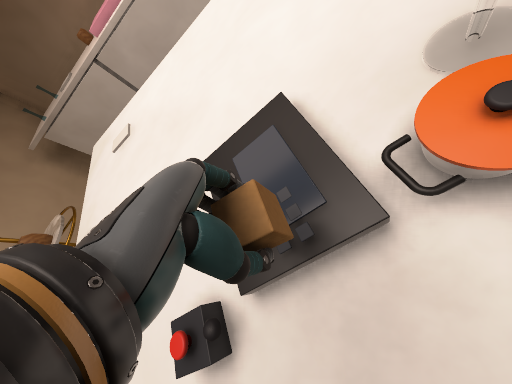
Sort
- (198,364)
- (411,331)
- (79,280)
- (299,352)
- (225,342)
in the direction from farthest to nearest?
(225,342) > (198,364) > (299,352) > (411,331) > (79,280)

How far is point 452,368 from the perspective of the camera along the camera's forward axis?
0.616 ft

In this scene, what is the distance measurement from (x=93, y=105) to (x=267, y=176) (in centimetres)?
241.4

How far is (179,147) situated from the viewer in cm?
61.4

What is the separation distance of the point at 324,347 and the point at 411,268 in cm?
14.9

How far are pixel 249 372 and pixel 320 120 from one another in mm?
436

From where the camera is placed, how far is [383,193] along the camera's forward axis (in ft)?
0.873

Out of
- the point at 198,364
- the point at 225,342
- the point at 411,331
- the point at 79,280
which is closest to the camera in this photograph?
the point at 79,280

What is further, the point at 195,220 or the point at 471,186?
the point at 471,186

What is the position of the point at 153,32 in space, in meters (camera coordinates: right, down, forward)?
(-0.886, -1.379, 1.637)

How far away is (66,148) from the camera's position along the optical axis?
2492 mm

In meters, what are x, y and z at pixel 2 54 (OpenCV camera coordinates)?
(-2.723, -1.477, 2.034)

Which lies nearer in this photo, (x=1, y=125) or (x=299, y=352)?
(x=299, y=352)

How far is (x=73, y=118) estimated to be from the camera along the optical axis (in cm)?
191.7

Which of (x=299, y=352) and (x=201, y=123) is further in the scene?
(x=201, y=123)

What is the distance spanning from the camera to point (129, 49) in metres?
1.666

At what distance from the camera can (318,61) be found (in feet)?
1.337

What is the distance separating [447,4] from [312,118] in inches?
10.06

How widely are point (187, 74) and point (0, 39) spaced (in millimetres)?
2863

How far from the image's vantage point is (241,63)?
0.570m

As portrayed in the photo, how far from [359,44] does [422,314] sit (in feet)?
1.469

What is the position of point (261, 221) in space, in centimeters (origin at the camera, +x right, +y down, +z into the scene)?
(0.4, 2.3, 14.6)

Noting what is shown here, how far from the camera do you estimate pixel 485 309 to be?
18.8 cm
